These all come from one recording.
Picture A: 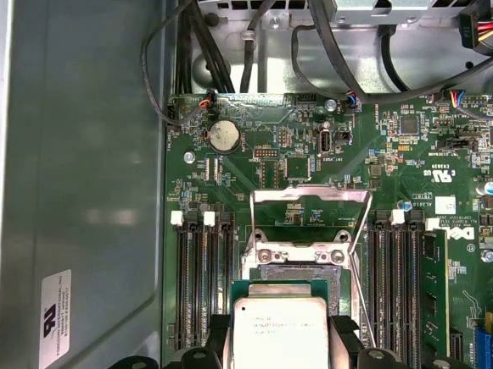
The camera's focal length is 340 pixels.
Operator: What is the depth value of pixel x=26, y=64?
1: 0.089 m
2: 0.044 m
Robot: 1
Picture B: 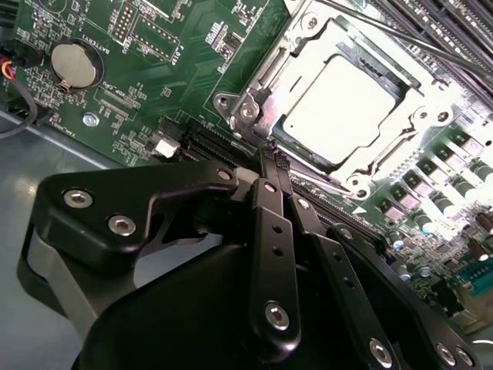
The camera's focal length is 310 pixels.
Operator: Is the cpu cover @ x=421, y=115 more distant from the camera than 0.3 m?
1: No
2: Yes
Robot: 1
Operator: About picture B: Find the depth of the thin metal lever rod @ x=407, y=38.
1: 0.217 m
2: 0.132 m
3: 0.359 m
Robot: 2
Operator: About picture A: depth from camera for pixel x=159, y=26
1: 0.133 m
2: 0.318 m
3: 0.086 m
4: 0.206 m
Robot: 4
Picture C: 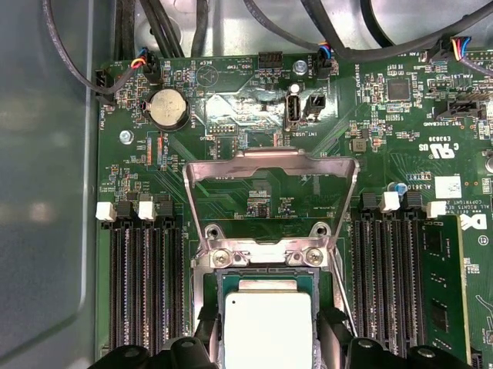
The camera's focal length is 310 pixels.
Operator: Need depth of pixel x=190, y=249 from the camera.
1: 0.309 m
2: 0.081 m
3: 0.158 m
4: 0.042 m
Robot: 3
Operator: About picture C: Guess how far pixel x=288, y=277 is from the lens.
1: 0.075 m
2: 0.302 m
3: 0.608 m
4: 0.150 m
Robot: 4
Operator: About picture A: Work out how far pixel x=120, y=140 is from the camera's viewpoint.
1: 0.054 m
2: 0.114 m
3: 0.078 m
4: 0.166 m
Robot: 4
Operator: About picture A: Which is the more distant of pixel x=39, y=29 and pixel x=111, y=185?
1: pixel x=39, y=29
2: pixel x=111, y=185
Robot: 2
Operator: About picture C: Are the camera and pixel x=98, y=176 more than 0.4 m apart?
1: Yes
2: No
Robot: 2
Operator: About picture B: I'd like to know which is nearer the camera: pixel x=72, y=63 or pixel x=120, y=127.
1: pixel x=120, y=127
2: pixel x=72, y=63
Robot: 2
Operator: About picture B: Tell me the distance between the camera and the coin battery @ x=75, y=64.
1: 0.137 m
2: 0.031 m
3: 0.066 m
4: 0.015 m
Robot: 1
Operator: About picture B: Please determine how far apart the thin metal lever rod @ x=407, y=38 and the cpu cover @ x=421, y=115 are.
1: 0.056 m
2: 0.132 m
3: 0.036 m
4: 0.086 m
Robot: 3
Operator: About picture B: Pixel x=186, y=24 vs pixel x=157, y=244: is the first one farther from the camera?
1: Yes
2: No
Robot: 1
